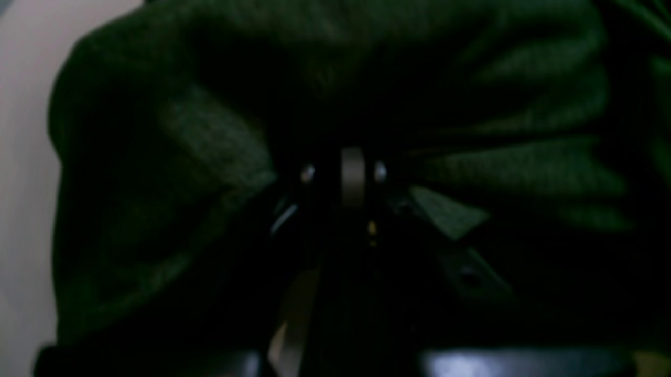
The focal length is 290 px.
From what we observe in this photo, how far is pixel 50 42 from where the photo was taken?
0.123 meters

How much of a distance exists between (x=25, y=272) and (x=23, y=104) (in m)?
0.071

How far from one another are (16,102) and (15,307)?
8.5 centimetres

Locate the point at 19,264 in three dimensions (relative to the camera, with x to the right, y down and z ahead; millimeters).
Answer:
(-127, 29, 110)

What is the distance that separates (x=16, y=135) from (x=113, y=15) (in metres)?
0.066

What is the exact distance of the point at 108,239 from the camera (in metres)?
0.102

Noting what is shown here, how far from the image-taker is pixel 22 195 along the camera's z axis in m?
0.114

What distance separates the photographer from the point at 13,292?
0.355ft

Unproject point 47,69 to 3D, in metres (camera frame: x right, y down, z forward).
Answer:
(-0.128, -0.053, 0.121)

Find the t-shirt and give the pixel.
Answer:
(220, 136)

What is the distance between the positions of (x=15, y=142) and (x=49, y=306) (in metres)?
0.070

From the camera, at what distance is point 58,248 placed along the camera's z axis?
100mm

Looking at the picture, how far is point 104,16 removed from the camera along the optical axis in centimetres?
12.4

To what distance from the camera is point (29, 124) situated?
11.8 centimetres

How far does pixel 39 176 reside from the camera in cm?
11.5
